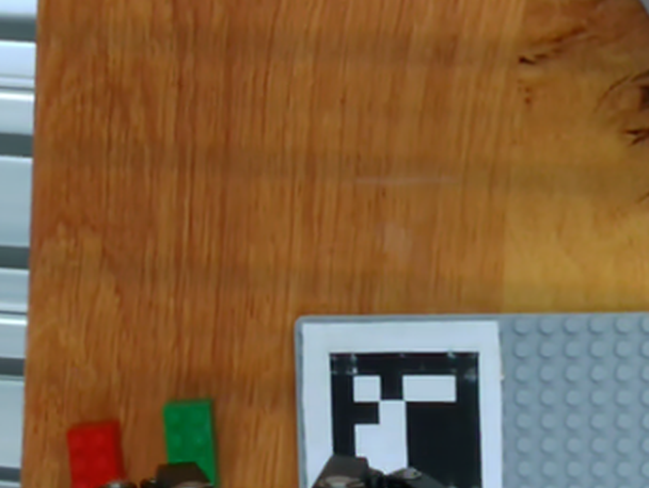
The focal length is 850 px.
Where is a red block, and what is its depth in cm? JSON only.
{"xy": [94, 456], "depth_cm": 29.2}
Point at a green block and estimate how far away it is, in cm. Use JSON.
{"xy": [192, 438], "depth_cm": 28.8}
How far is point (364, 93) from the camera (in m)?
0.285
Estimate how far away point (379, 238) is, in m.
0.288
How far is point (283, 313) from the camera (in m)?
0.293
